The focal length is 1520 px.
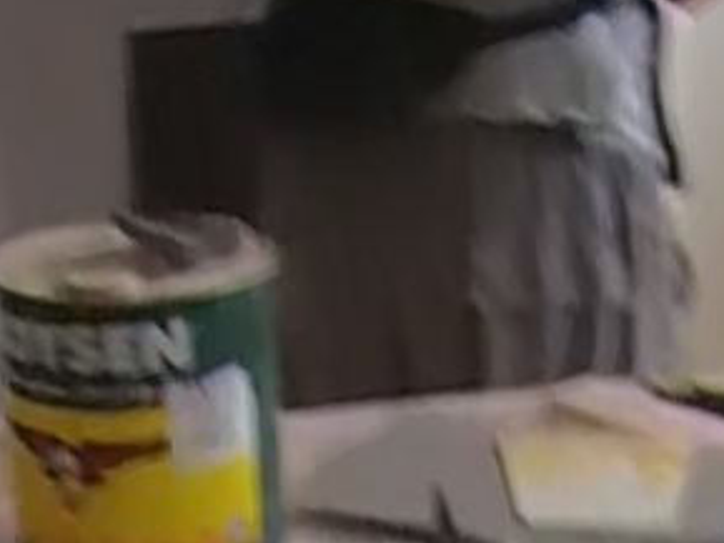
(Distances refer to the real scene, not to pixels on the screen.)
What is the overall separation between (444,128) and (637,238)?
0.197 m

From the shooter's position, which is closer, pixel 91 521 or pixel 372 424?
pixel 91 521

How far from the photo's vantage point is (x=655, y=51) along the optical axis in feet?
4.603

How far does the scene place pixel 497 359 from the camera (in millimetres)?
1366

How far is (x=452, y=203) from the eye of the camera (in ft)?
4.837

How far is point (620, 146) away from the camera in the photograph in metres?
1.325

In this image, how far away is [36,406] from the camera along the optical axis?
0.806 m

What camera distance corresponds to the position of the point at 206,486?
0.820 m

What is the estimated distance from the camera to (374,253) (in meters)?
1.522

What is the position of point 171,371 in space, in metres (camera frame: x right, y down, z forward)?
(-0.101, 0.053, 0.802)

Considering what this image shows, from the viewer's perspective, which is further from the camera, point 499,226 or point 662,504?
point 499,226

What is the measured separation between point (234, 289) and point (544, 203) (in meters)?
0.628

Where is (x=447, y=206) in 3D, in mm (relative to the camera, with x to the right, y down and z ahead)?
(79, -61, 1474)

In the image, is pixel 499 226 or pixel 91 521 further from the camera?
pixel 499 226

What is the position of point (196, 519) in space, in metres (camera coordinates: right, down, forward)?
(-0.089, 0.135, 0.821)

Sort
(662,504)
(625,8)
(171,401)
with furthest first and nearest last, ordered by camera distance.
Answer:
(625,8)
(662,504)
(171,401)

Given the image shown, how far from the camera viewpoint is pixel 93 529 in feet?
2.702

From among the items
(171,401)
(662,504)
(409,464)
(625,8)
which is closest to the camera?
(171,401)

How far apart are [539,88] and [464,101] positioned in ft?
0.225

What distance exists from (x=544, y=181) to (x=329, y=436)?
1.371 feet

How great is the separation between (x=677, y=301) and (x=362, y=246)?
30.0cm

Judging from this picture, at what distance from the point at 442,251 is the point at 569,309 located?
0.143 metres

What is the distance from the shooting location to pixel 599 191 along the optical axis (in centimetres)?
133.3
